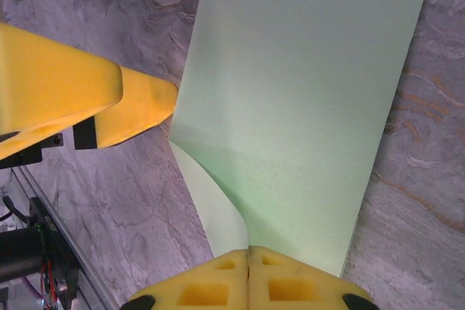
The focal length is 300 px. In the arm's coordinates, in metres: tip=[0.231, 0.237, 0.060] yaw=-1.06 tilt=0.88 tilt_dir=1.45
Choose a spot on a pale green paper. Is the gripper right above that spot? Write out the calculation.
Pale green paper: pixel (298, 50)
Where the gripper would land: (318, 236)
Gap right in the picture ≈ -0.005 m
Gap up in the picture ≈ 0.079 m
Picture right, in the arm's axes = (cos(yaw), sin(yaw)) = (cos(-1.06), sin(-1.06)) = (0.489, -0.872)
Picture up, in the arm's axes = (-sin(yaw), cos(yaw)) = (0.872, 0.489)
Move = gap right × picture right + gap up × picture up = -0.005 × (0.489, -0.872) + 0.079 × (0.872, 0.489) = (0.066, 0.043) m
Goal = tip + move = (0.231, 0.237) + (0.066, 0.043) = (0.297, 0.280) m
Length of the move = √(0.066² + 0.043²) = 0.079 m
Lined up (within 0.02 m)? 0.079 ≥ 0.02, so no
